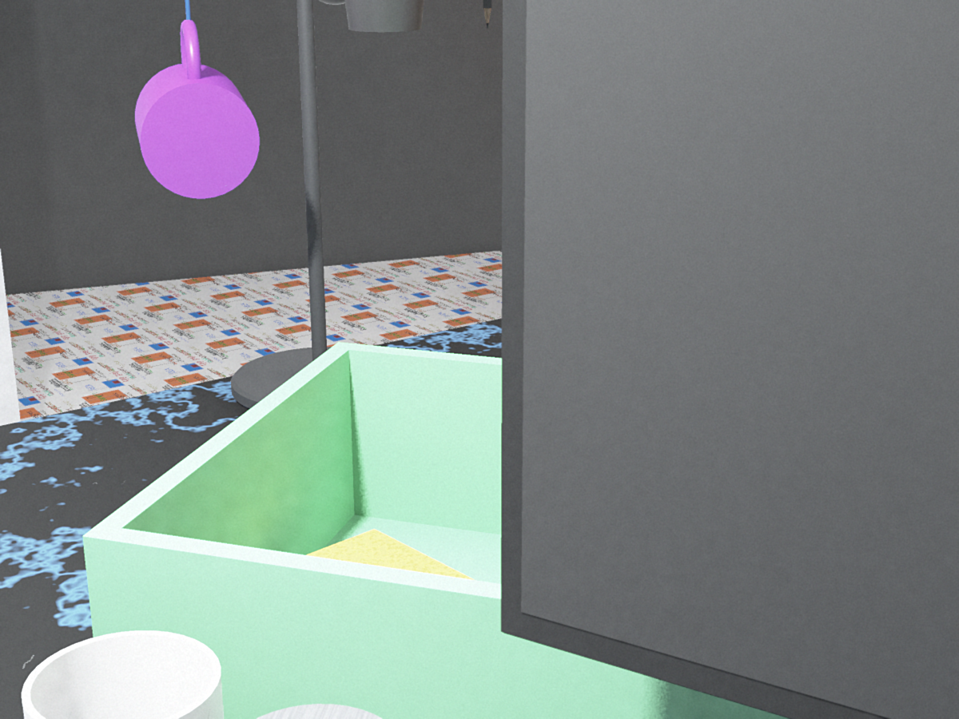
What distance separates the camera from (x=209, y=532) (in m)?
0.726

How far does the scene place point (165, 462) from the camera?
3.340 feet

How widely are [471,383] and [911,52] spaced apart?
1.688ft

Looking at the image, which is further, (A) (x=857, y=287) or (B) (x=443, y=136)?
(B) (x=443, y=136)

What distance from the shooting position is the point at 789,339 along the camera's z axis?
0.422 m

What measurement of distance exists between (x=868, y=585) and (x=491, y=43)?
3.556 m

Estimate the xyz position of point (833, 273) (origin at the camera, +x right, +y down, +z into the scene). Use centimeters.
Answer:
(10.5, -2.6, 40.9)

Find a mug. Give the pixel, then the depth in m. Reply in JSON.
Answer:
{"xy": [195, 126], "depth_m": 0.963}

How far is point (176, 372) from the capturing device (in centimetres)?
303.4

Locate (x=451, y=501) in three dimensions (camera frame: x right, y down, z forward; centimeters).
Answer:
(-1.8, 9.3, 90.0)

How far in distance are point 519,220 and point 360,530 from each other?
479 millimetres

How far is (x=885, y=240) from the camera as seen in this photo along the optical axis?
1.307ft

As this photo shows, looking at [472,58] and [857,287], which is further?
[472,58]

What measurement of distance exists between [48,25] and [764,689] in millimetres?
3353

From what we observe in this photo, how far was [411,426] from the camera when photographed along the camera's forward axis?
0.891m

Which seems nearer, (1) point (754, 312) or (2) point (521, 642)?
(1) point (754, 312)

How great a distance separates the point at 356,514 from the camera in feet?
3.035

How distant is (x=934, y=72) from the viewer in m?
0.379
